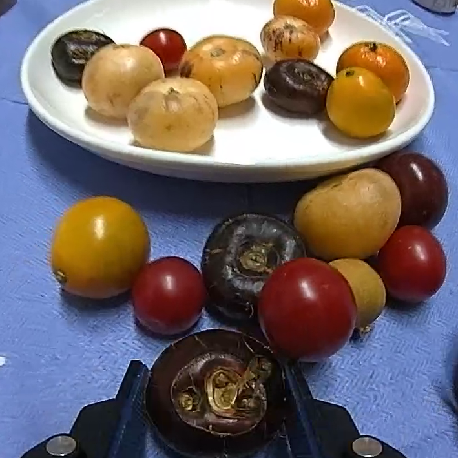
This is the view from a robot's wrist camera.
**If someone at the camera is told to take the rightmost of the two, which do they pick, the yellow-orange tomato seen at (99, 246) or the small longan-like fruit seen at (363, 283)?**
the small longan-like fruit

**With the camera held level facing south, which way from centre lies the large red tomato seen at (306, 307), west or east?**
west

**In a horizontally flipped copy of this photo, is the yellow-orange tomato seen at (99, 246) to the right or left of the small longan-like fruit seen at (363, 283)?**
right

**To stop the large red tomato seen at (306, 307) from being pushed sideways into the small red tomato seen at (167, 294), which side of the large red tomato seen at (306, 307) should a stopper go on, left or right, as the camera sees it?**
left

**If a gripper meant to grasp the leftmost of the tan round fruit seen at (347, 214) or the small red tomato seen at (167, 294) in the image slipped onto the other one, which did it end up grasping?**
the tan round fruit

